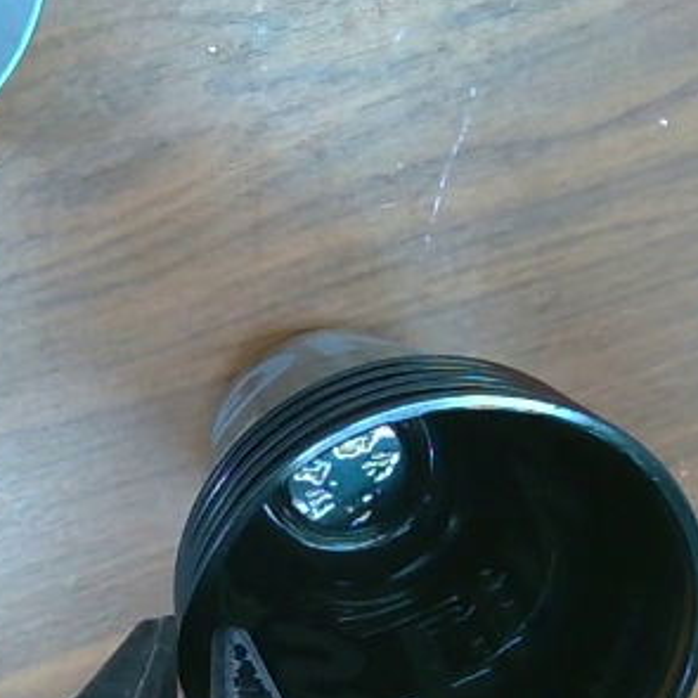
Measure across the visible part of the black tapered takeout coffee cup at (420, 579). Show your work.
True span ≈ 9.2 cm
Edges: (199, 498), (694, 680)
Span in pixels = √((694 - 199)² + (680 - 498)²) = 527 px
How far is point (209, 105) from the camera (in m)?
0.228
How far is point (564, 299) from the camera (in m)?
0.254
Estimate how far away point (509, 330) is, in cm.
25.6
